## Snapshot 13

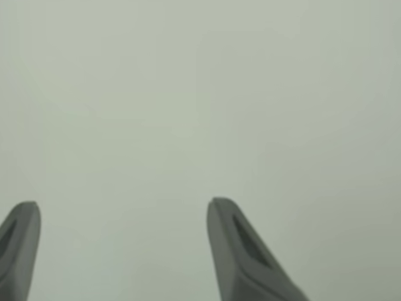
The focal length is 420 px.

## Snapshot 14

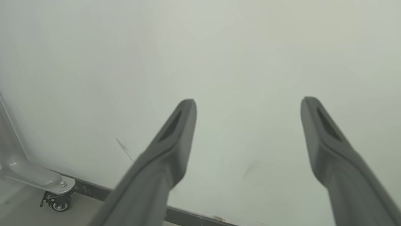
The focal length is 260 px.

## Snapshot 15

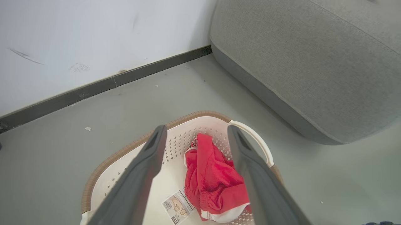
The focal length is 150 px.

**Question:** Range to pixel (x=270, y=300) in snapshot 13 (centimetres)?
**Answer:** 8.2 cm, roughly.

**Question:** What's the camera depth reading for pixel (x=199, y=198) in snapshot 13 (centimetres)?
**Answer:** Approximately 45.1 cm.

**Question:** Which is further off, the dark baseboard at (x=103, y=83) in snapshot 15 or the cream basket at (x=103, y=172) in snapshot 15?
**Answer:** The dark baseboard, by depth.

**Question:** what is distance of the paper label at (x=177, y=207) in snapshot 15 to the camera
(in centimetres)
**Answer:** Maybe 33.2 cm.

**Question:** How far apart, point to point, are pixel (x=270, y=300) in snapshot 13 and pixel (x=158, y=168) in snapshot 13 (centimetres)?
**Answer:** Somewhere around 36.7 cm.

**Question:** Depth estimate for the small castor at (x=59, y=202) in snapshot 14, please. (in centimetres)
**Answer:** Around 63.7 cm.

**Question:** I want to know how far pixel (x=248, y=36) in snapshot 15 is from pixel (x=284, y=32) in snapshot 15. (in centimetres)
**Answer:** Roughly 9.9 cm in a straight line.

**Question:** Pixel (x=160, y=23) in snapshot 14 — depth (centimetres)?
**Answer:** Estimated at 37.3 cm.

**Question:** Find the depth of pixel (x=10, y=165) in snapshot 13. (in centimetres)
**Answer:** 46.1 cm.

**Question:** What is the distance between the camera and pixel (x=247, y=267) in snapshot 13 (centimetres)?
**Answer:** Pixel (x=247, y=267) in snapshot 13 sits about 8.9 cm away.

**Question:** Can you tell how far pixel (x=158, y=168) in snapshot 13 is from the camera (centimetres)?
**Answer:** That's 44.4 cm.

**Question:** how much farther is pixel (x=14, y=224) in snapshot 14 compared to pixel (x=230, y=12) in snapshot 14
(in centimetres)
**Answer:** It's 31.5 cm farther away.

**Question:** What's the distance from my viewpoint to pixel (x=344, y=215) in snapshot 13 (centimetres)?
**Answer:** The depth is 44.1 cm.

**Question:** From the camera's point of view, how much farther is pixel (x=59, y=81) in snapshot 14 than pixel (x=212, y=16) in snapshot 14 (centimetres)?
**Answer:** About 19.5 cm.

